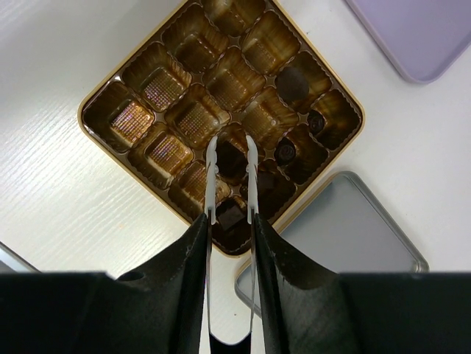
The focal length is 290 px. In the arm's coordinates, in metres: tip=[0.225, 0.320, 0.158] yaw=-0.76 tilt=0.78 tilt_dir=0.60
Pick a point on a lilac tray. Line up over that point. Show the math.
Lilac tray: at (422, 35)
Going straight down, the gripper lands at: (205, 186)
Error right in the image ≈ 0.249 m
Error up in the image ≈ 0.158 m
Image right, in the arm's axes = (cos(yaw), sin(yaw)) = (cos(-0.76), sin(-0.76)) = (0.725, -0.689)
Image up, in the arm's axes = (-sin(yaw), cos(yaw)) = (0.689, 0.725)
Move = error right · image right + error up · image up = 0.249 · (0.725, -0.689) + 0.158 · (0.689, 0.725) = (0.289, -0.057) m
New position = tip + move = (0.225, 0.320) + (0.289, -0.057) = (0.514, 0.263) m
Distance to move = √(0.289² + (-0.057)²) = 0.295 m
Lined up before moving (within 0.02 m)? 0.295 ≥ 0.02, so no
